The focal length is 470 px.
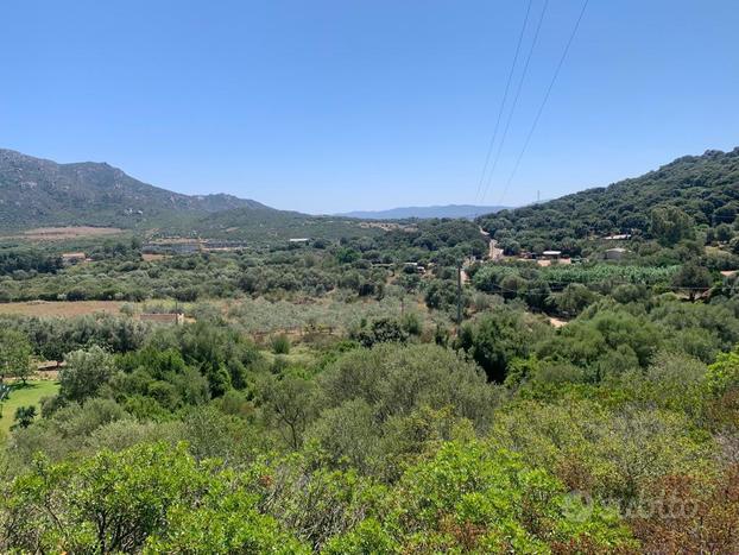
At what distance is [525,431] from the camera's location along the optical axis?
1057 cm

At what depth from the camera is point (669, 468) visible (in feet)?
26.8

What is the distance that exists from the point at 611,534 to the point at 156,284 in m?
69.5

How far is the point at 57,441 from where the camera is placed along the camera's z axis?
1797 centimetres

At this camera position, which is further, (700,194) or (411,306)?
(700,194)

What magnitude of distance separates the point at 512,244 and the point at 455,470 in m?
70.0

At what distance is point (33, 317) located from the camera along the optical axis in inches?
1655

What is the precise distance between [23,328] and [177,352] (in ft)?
59.0

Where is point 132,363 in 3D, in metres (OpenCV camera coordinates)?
(-14.79, 5.34, 29.48)

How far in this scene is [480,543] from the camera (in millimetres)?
4961

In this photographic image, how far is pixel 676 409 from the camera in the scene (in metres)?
13.4

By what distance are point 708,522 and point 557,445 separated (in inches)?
193

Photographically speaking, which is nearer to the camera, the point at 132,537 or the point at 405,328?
the point at 132,537

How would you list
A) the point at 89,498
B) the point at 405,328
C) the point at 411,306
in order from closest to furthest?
1. the point at 89,498
2. the point at 405,328
3. the point at 411,306

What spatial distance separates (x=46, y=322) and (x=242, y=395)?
2273 cm

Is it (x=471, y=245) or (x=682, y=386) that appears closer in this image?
(x=682, y=386)

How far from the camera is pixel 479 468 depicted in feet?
22.4

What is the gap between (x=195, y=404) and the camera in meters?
27.2

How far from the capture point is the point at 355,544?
5266mm

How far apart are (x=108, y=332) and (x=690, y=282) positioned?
165 feet

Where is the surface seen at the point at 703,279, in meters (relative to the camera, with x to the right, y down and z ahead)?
(29.60, 0.21, 41.81)

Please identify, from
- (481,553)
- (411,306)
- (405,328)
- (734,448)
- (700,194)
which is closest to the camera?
(481,553)

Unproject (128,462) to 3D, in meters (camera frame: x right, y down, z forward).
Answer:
(-3.43, 2.64, 6.74)
